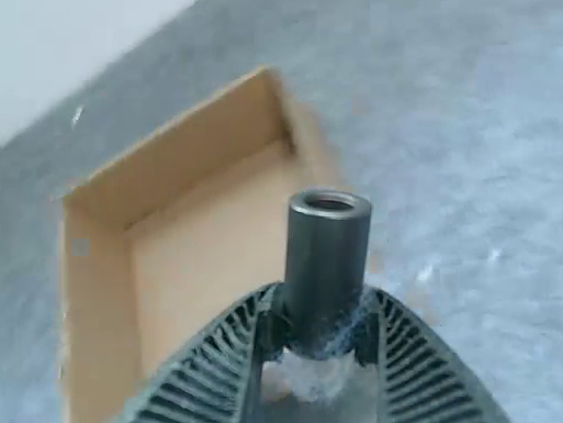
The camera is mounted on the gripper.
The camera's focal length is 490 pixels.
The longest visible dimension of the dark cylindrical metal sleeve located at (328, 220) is four centimetres.
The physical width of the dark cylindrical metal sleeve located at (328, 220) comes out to two centimetres.
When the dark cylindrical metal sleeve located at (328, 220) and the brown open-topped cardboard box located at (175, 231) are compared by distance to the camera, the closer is the dark cylindrical metal sleeve.
